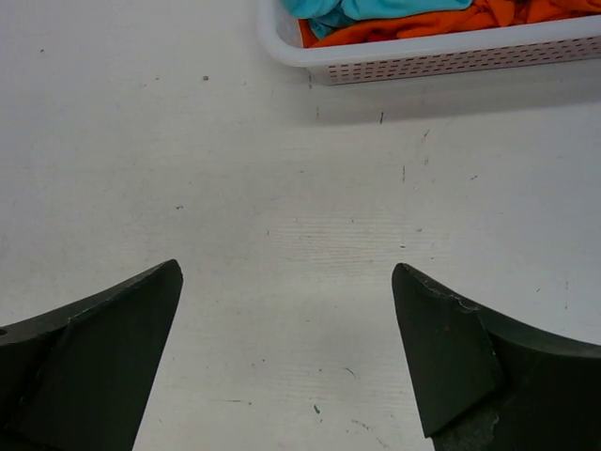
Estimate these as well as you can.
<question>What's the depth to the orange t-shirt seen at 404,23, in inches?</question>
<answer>10.9</answer>
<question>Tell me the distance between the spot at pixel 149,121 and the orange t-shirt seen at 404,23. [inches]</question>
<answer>10.6</answer>
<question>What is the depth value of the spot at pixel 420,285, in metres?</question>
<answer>0.119</answer>
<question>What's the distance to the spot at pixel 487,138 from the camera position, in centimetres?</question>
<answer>34.0</answer>
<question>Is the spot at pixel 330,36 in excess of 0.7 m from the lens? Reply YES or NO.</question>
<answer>NO</answer>
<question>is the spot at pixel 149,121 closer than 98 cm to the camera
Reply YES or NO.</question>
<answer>YES</answer>
